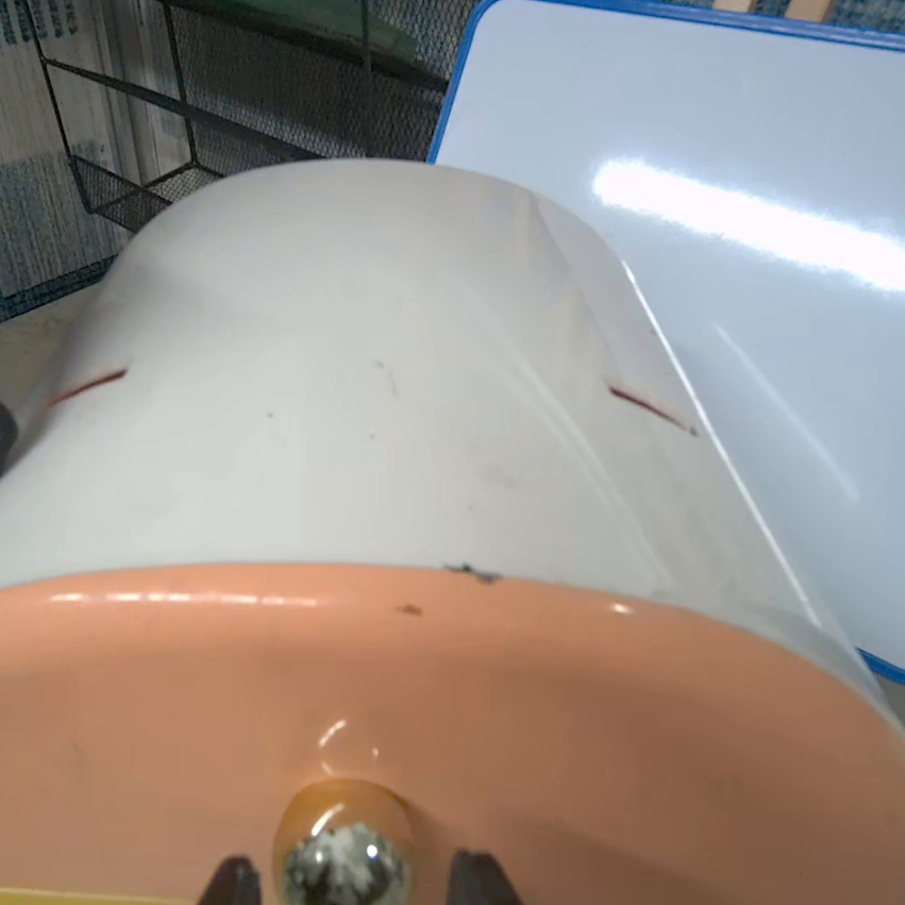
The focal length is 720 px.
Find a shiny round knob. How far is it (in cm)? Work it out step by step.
Location: (342, 836)
Opposite edges: (275, 866), (412, 866)
Apparent size = 412 - 275 = 137 px
Real size ~ 1.9 cm
Depth = focal length * real size / apparent size = 720 * 1.9 / 137 = 10.0 cm
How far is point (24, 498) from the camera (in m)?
0.121
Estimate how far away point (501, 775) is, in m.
0.102
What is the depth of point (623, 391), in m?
0.144
